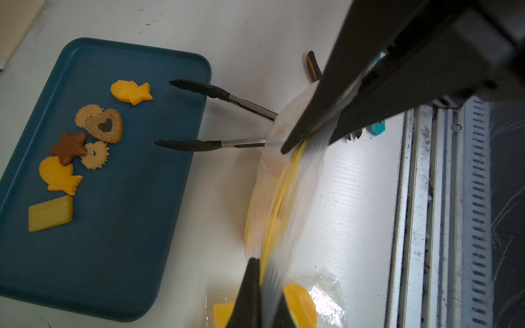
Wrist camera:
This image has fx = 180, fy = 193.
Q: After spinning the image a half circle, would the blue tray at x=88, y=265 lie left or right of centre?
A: right
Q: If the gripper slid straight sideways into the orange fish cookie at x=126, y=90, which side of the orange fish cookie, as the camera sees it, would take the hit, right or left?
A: right
